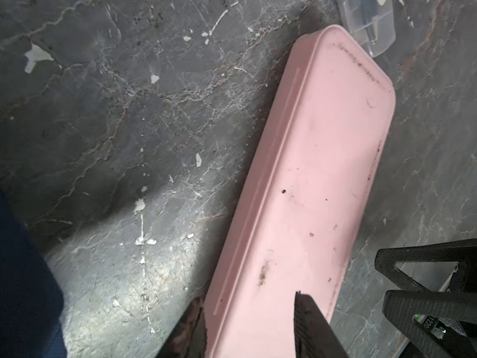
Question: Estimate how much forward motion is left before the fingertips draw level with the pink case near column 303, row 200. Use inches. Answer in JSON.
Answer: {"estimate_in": 2.6}

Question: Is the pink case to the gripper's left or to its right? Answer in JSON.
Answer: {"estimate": "right"}

